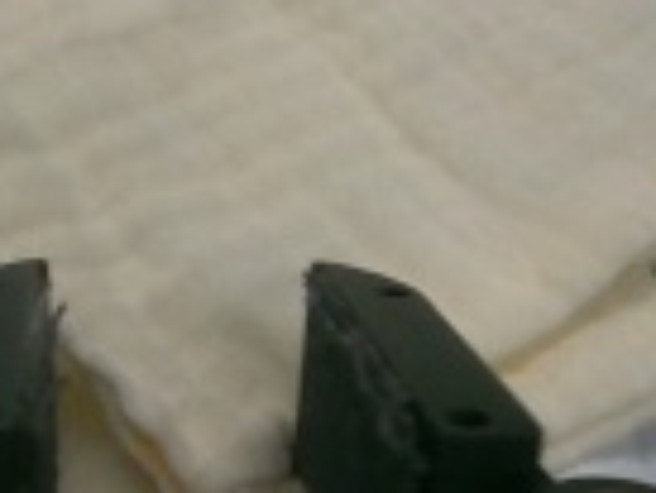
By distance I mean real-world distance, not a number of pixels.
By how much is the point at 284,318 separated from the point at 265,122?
33 millimetres

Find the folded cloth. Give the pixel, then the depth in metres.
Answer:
[533, 69], 0.159 metres

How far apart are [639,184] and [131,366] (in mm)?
73

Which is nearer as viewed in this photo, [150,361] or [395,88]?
[150,361]

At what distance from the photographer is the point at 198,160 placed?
0.129 meters

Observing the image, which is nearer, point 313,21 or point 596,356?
point 596,356

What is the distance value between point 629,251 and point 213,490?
62mm

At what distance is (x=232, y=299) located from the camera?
0.113 meters

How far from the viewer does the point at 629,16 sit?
175 mm

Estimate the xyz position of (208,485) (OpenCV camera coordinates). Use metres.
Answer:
(-0.011, 0.023, 0.097)

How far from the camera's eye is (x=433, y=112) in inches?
5.80

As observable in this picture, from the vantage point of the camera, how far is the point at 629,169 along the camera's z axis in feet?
0.477

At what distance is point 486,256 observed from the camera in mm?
129

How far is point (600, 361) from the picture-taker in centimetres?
12.5

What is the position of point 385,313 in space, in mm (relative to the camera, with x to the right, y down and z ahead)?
(5, 6, 93)

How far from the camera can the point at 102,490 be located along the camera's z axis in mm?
99

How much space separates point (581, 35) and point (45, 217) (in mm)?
90

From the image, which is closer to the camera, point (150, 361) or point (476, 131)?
point (150, 361)
